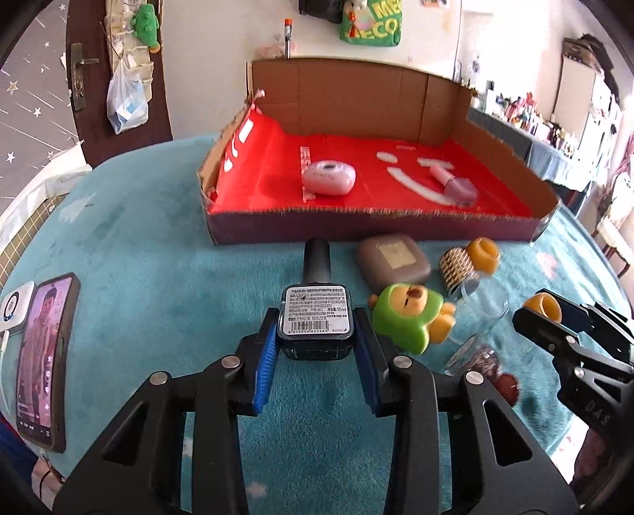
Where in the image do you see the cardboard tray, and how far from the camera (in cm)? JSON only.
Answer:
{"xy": [368, 229], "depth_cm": 18.3}

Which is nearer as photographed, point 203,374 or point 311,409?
point 203,374

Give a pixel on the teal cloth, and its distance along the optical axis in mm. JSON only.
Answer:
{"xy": [158, 297], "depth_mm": 152}

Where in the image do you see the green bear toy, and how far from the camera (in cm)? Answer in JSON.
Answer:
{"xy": [408, 317], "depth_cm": 12.0}

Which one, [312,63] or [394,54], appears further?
[394,54]

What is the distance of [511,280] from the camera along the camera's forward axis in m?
0.176

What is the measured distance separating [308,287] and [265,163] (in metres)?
0.192

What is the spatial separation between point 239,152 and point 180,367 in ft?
0.736

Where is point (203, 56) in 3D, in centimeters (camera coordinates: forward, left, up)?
(90.0, 60.1, 106.7)

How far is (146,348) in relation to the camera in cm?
12.3

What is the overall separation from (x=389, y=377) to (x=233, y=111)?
148.3cm

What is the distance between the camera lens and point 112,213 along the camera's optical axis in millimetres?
226

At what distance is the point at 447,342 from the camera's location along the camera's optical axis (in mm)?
137

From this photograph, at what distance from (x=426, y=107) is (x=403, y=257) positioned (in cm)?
32.9

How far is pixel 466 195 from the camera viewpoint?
24.0 cm

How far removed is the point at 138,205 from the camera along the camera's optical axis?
0.235 m

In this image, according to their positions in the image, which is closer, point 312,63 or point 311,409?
point 311,409

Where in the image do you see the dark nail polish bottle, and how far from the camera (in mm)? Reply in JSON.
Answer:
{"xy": [316, 317], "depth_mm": 107}

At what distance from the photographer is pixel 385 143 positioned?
0.370 meters

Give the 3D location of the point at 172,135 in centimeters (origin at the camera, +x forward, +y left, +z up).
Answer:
(119.9, 87.5, 72.8)

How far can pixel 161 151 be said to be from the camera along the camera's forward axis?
36.4 centimetres
